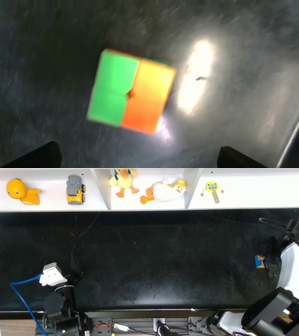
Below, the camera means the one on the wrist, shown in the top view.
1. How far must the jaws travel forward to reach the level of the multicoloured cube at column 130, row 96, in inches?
1.6 in
